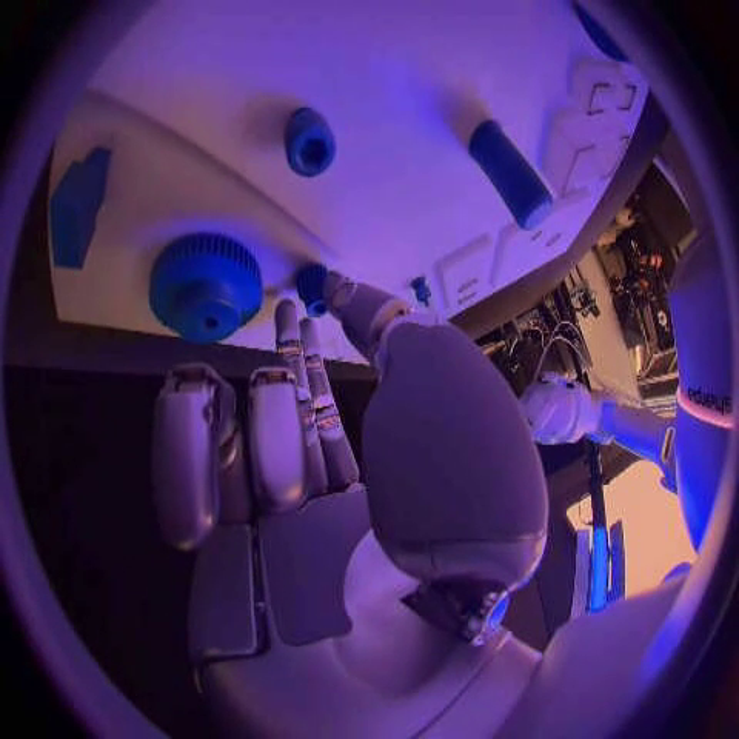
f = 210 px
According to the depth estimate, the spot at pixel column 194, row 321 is 8.3 centimetres from the camera.
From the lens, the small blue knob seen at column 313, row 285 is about 11.8 centimetres away.
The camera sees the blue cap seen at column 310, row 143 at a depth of 4.1 centimetres.
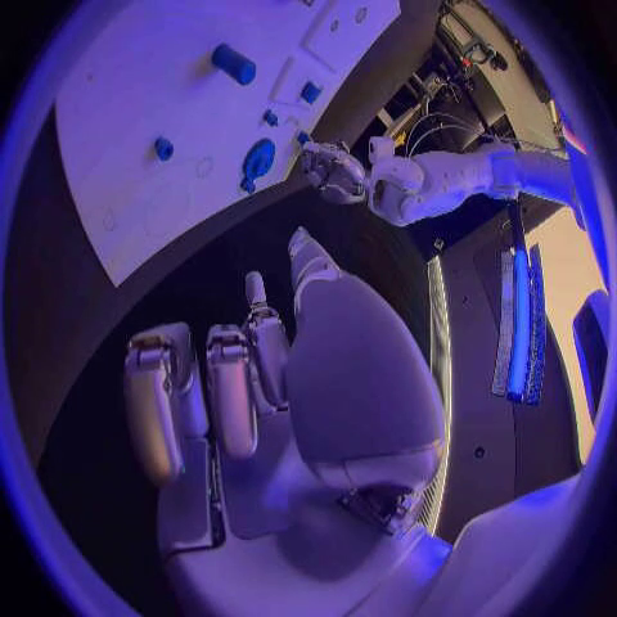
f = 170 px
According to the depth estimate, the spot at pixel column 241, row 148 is 19.3 centimetres from the camera.
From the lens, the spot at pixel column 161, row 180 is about 12.5 centimetres away.
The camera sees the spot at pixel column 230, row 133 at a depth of 15.7 centimetres.
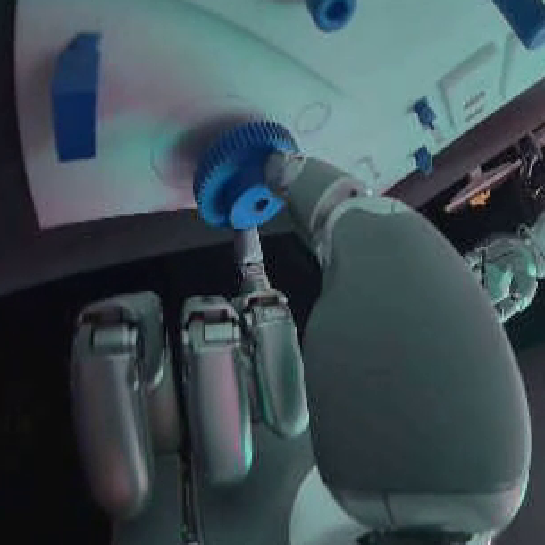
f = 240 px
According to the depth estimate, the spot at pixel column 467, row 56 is 10.8 centimetres from the camera.
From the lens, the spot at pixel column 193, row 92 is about 9.1 centimetres away.
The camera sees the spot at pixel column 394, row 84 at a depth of 12.6 centimetres.
